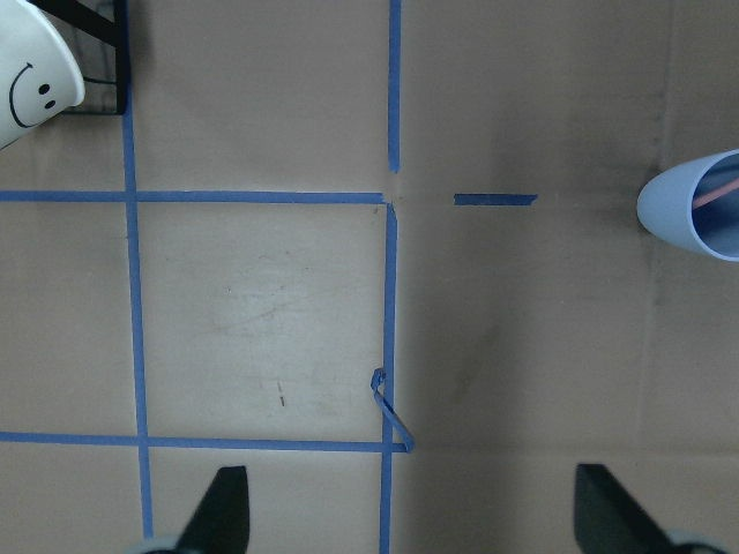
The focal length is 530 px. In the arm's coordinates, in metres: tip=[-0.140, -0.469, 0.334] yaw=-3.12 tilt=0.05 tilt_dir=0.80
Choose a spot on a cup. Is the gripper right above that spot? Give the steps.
Cup: pixel (684, 189)
Where the gripper would land: (399, 290)
Gap right in the image ≈ 0.202 m
Gap up in the image ≈ 0.088 m
Image right, in the arm's axes = (cos(yaw), sin(yaw)) = (cos(-3.12), sin(-3.12)) = (-1.000, -0.022)
Image up, in the arm's axes = (-sin(yaw), cos(yaw)) = (0.022, -1.000)
Move = gap right × image right + gap up × image up = 0.202 × (-1.000, -0.022) + 0.088 × (0.022, -1.000) = (-0.200, -0.092) m
New position = tip + move = (-0.140, -0.469) + (-0.200, -0.092) = (-0.340, -0.561) m
Length of the move = √((-0.200)² + (-0.092)²) = 0.220 m
Lined up (within 0.02 m)? 0.220 ≥ 0.02, so no
